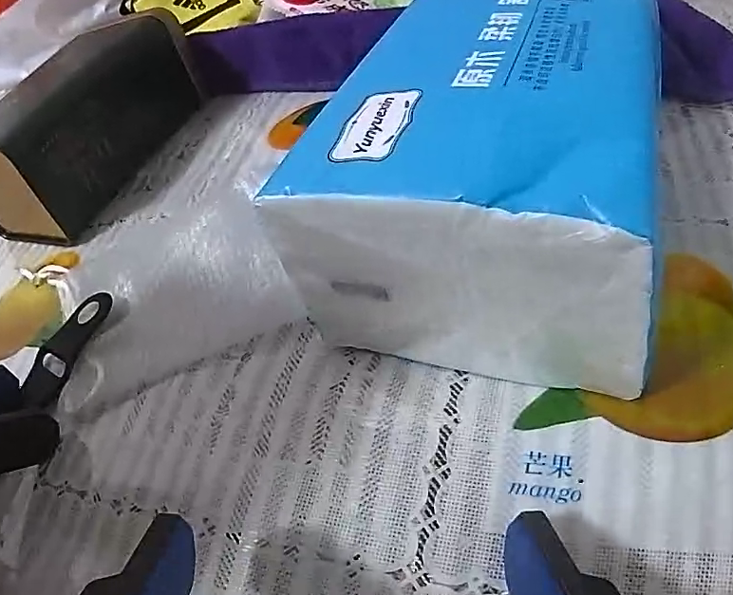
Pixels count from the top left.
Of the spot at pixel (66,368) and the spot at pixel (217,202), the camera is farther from the spot at pixel (217,202).
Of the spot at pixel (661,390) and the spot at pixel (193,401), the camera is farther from the spot at pixel (193,401).
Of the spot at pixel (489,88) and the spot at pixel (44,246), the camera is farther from the spot at pixel (44,246).
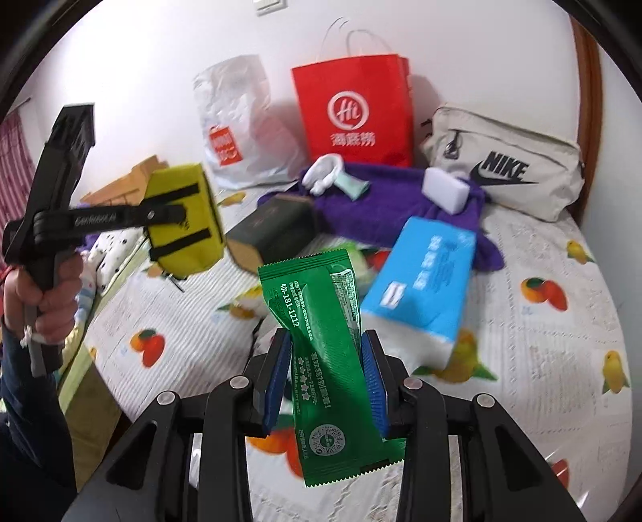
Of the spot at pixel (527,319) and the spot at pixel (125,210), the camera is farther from the spot at pixel (527,319).
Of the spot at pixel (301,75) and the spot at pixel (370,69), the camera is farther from the spot at pixel (301,75).
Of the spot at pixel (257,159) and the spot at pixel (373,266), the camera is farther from the spot at pixel (257,159).
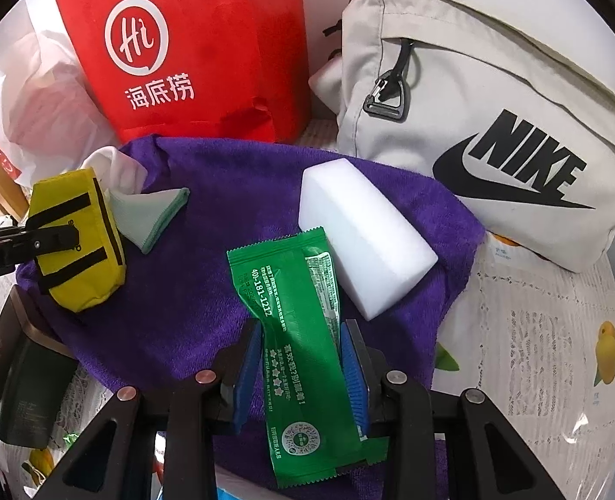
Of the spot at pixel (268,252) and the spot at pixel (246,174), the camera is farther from the spot at pixel (246,174).
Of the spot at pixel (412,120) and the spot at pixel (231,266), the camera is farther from the spot at pixel (412,120).
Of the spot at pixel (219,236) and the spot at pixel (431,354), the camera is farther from the spot at pixel (219,236).
